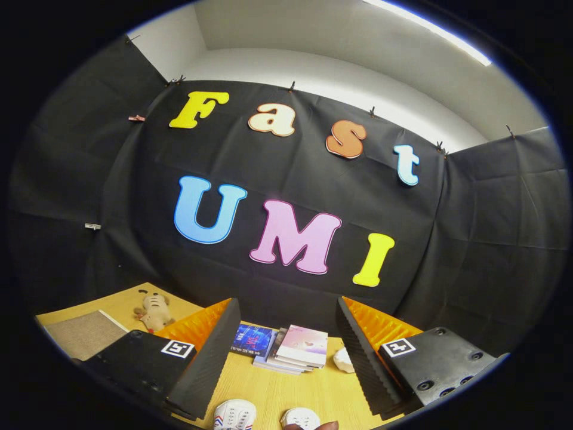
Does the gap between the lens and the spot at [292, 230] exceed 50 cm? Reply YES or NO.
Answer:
YES
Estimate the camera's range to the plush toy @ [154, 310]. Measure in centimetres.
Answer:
Around 49.6 cm
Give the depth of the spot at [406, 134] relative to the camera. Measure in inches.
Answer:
Around 38.3 in
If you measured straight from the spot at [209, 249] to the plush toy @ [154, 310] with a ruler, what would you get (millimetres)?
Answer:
Around 420 mm
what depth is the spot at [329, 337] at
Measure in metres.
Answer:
Around 0.691 m
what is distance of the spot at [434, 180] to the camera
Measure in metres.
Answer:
Around 0.929 m
